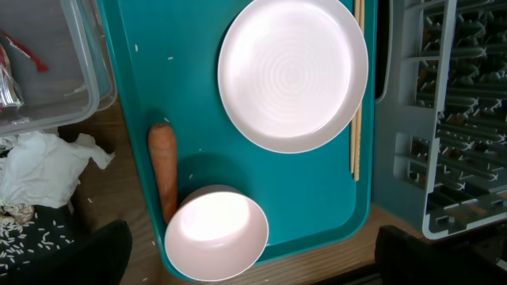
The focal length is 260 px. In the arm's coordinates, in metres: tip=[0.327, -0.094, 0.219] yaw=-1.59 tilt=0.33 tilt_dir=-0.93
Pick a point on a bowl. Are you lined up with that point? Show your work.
Bowl: pixel (217, 233)
Spot straight below the gripper: (203, 124)
Error right in the image ≈ 0.011 m
Error up in the image ≈ -0.143 m
Image right, in the arm's axes = (cos(yaw), sin(yaw)) = (cos(-1.59), sin(-1.59)) = (-0.019, -1.000)
Image up, in the arm's axes = (-sin(yaw), cos(yaw)) = (1.000, -0.019)
Move = error right × image right + error up × image up = 0.011 × (-0.019, -1.000) + (-0.143) × (1.000, -0.019) = (-0.143, -0.008) m
Target = tip + move = (0.327, -0.094) + (-0.143, -0.008) = (0.184, -0.102) m
Distance to move = √((-0.143)² + (-0.008)²) = 0.143 m
Lined up (within 0.02 m)? 0.143 ≥ 0.02, so no
